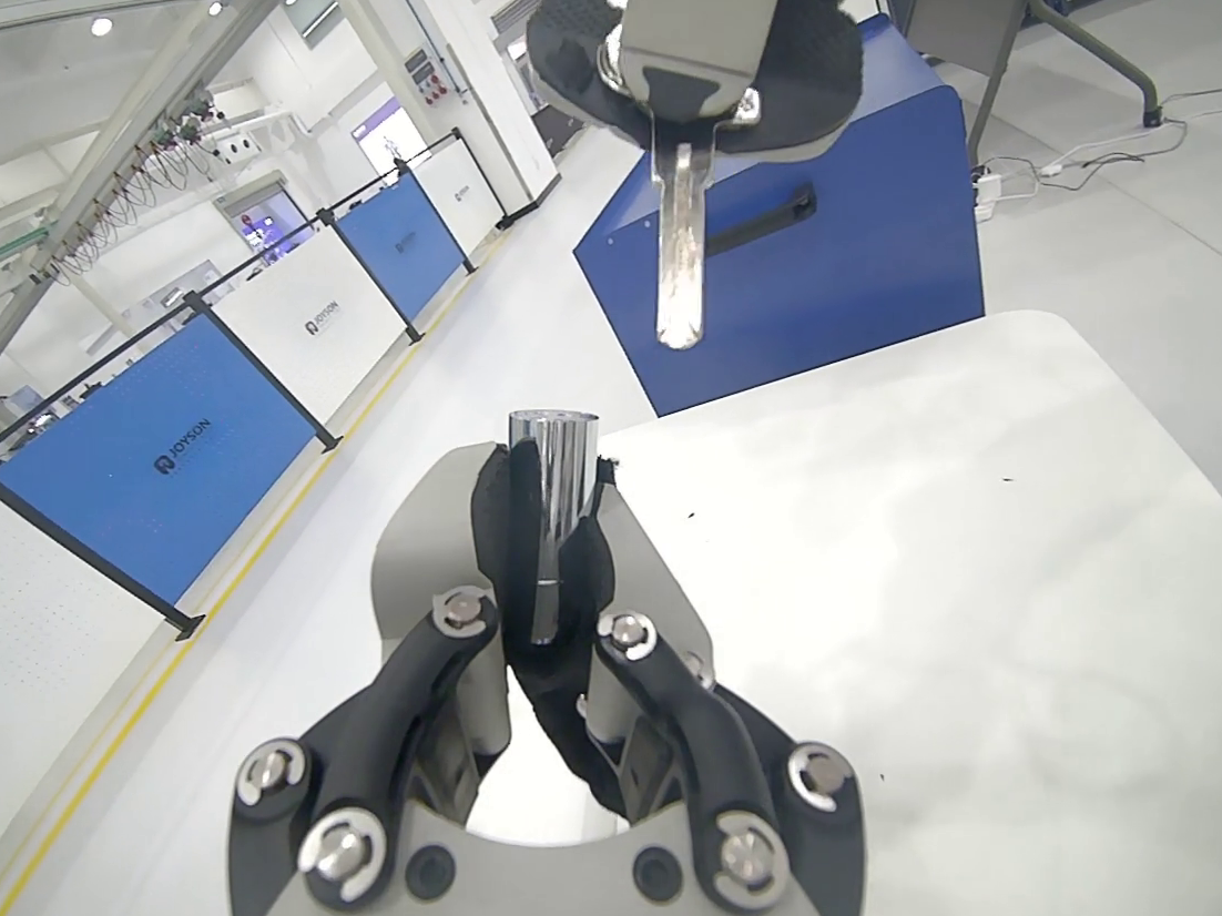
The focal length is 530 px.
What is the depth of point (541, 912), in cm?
5.6
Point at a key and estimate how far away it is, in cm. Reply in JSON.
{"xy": [678, 162], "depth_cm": 8.5}
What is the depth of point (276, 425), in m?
3.30
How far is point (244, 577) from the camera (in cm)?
275.7
